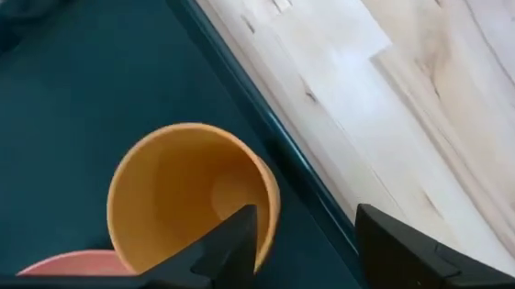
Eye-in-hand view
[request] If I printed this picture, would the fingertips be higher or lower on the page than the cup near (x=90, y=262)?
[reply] higher
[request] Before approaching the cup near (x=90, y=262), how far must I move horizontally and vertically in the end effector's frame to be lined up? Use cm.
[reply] left by 15.5 centimetres and down by 9.1 centimetres
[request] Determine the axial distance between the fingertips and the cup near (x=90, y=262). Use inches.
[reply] around 3.6 inches
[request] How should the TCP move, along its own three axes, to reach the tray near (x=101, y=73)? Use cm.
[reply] left by 16.7 centimetres, up by 4.2 centimetres and forward by 17.6 centimetres
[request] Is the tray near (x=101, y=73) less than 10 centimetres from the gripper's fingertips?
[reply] no
